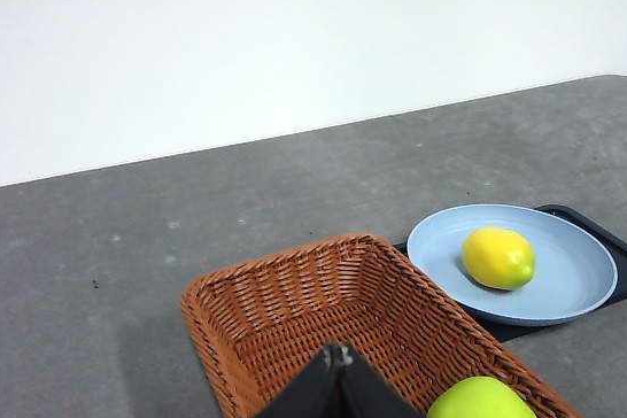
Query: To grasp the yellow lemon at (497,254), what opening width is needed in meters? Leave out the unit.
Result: 0.066
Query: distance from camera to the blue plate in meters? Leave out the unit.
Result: 0.522
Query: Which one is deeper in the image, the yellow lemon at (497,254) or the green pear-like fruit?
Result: yellow lemon
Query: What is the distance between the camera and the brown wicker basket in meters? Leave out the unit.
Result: 0.463
